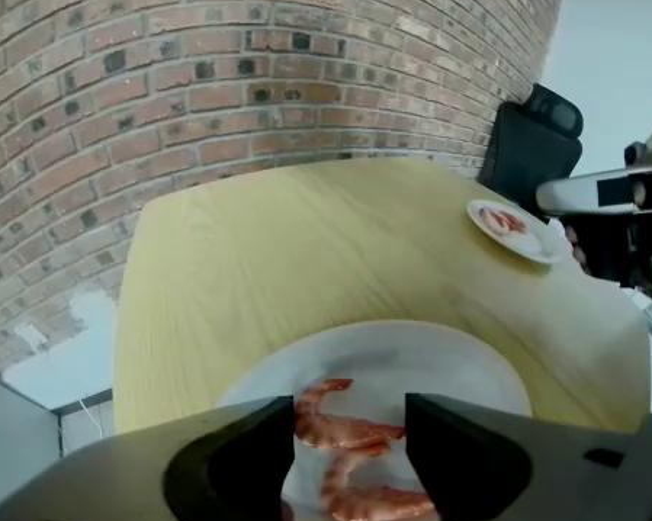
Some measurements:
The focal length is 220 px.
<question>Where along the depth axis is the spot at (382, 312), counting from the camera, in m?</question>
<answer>0.152 m.</answer>
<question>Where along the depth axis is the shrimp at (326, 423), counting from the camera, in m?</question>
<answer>0.089 m.</answer>
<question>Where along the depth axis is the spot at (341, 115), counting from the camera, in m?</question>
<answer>0.548 m.</answer>
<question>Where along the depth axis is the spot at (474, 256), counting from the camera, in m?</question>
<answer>0.209 m.</answer>
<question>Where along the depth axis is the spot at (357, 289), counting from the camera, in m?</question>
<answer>0.169 m.</answer>
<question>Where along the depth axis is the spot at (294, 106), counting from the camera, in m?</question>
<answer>0.485 m.</answer>
